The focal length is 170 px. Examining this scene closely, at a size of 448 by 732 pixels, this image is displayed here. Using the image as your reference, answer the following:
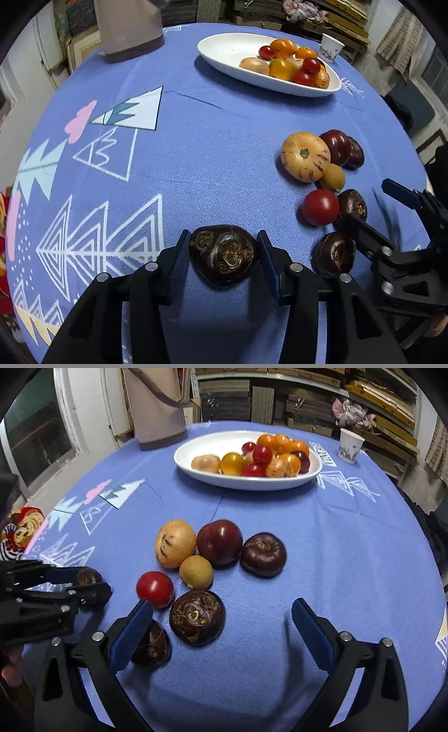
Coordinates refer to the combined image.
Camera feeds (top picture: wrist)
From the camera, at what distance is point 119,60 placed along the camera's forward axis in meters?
0.25

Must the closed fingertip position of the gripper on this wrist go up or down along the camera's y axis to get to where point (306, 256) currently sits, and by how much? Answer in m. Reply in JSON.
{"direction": "down", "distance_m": 0.021}

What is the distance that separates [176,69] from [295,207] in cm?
27.2

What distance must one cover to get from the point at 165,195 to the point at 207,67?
0.22 meters

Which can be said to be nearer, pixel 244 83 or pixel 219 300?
pixel 219 300

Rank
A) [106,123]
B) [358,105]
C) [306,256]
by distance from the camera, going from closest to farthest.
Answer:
[306,256] → [106,123] → [358,105]

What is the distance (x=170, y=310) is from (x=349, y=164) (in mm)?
228

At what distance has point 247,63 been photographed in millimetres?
176

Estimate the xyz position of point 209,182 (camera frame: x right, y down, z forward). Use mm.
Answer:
(-13, -7, 147)

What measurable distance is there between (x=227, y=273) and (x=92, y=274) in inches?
4.63

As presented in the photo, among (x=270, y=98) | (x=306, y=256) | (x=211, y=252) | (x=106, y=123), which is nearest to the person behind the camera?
(x=211, y=252)

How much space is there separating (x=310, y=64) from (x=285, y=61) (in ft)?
0.12

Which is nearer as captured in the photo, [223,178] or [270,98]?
[223,178]

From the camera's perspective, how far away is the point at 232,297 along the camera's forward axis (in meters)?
0.11

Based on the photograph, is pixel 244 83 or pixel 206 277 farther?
pixel 244 83

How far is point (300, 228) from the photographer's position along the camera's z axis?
136mm

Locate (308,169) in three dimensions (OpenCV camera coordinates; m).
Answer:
(0.070, -0.018, 0.132)

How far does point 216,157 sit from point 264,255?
98 millimetres

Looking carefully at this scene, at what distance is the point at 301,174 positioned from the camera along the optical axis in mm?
138

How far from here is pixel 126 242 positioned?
0.12 meters

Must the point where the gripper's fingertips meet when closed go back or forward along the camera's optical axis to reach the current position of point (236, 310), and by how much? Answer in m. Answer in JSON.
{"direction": "back", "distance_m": 0.025}

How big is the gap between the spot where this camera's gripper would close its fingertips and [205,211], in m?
0.02

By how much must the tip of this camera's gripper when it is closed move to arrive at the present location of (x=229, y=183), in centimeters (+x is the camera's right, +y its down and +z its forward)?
(0.4, -4.2, 1.7)

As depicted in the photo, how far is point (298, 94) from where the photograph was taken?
18.5cm

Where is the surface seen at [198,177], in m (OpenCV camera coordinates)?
(-0.023, -0.012, 0.148)

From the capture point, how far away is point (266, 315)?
0.342ft

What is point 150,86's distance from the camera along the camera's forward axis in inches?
7.92
